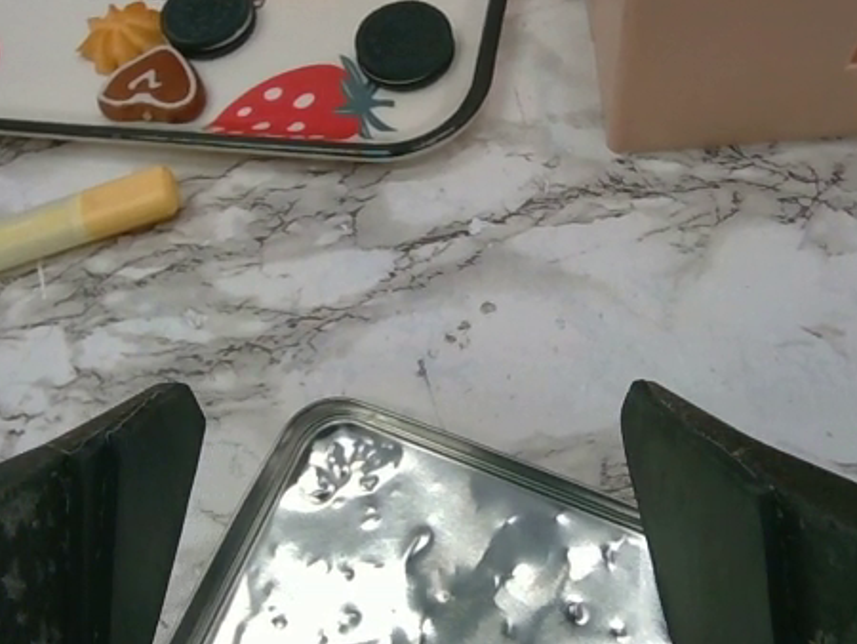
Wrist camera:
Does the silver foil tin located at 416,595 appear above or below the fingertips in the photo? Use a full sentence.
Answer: In the photo, the silver foil tin located at 416,595 is below the fingertips.
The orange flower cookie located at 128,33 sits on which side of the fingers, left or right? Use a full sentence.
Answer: With respect to the fingers, the orange flower cookie located at 128,33 is located on the left.
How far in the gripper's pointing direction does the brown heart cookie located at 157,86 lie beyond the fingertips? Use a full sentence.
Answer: Along the gripper's pointing direction, the brown heart cookie located at 157,86 lies ahead of the fingertips by 22.1cm.
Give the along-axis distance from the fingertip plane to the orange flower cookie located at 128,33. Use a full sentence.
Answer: Moving straight along its axis, the tool tip reaches the level of the orange flower cookie located at 128,33 after 25.8cm.
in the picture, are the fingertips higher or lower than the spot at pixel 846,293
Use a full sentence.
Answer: In the picture, the fingertips appear lower than the spot at pixel 846,293.
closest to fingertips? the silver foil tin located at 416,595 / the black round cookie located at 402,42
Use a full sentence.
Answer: Considering the silver foil tin and the black round cookie located at 402,42, the one nearest the gripper tips turns out to be the silver foil tin.
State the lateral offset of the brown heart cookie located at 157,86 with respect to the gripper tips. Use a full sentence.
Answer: For the fingers to line up with the brown heart cookie located at 157,86, the hand should shift 12.1cm to the left.
